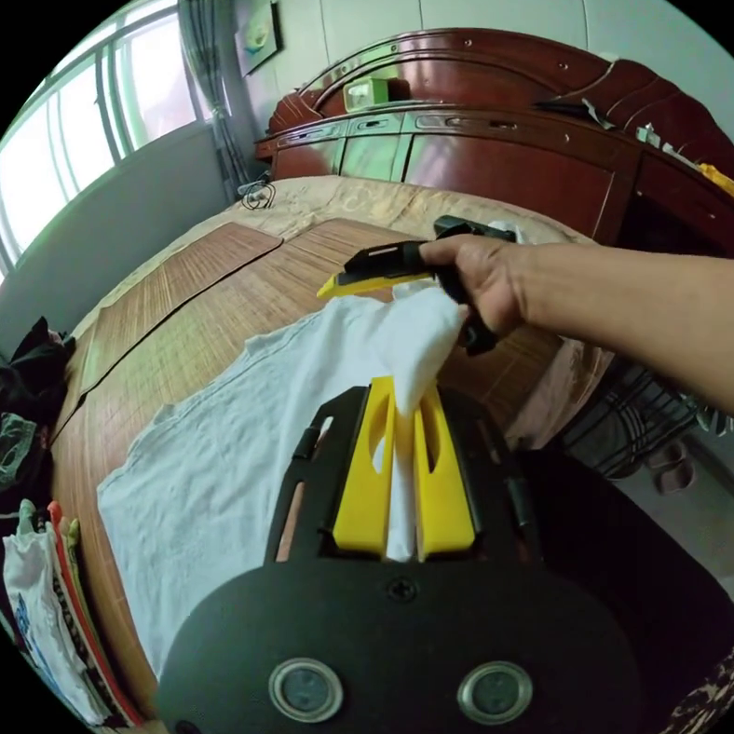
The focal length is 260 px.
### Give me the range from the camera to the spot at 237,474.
28.6 centimeters

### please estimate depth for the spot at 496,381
31.4 centimeters

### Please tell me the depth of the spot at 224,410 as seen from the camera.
36.0 centimeters

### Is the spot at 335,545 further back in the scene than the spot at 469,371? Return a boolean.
False

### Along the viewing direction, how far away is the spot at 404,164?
72.0 centimeters

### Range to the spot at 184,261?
89.2 centimeters

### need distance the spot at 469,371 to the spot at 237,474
32.7 centimeters

